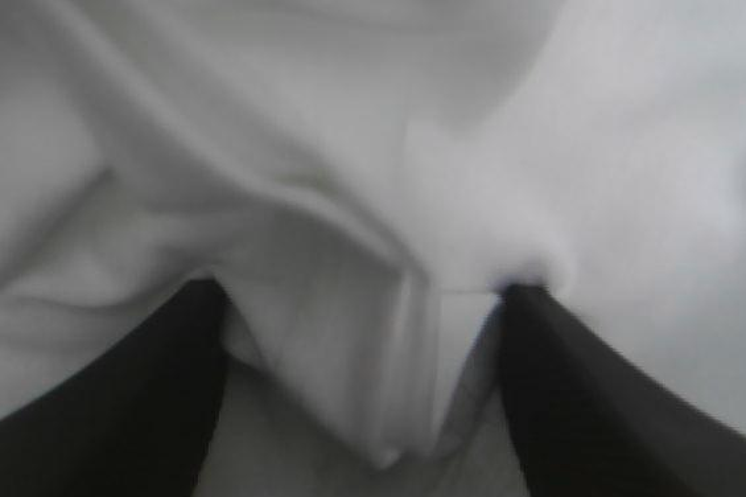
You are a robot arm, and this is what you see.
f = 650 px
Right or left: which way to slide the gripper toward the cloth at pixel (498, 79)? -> Right
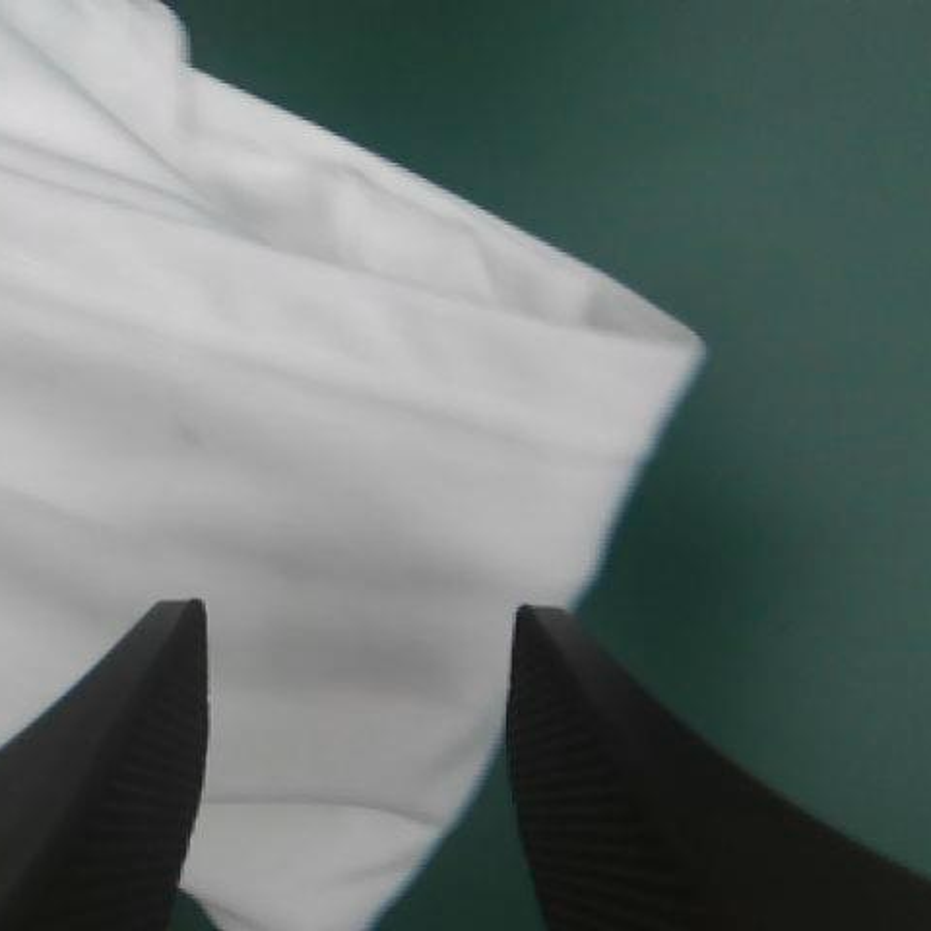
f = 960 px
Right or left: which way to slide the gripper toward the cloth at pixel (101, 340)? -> Left
